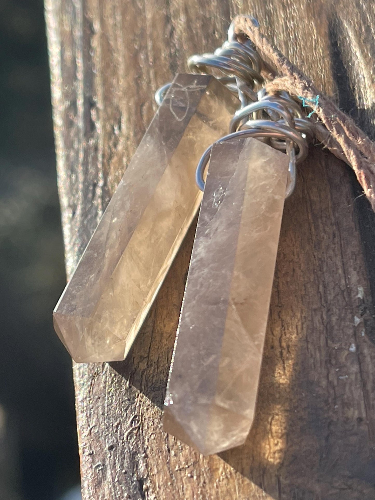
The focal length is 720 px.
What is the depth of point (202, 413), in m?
0.071
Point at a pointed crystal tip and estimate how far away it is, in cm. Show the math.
Position in the image: (143, 224)
Endpoints: (79, 360), (211, 76)
Span in pixels = √((211 − 79)² + (360 − 76)²) = 313 px
Physical span ≈ 3.6 cm
Depth = focal length × physical span ÷ span in pixels = 720 × 3.6 ÷ 313 = 8.3 cm
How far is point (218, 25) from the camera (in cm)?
10.2
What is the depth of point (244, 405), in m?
0.072
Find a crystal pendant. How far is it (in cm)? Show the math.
Position in the image: (226, 298)
Endpoints: (204, 453), (251, 138)
Span in pixels = √((251 − 204)² + (453 − 138)²) = 318 px
Physical span ≈ 3.3 cm
Depth = focal length × physical span ÷ span in pixels = 720 × 3.3 ÷ 318 = 7.5 cm
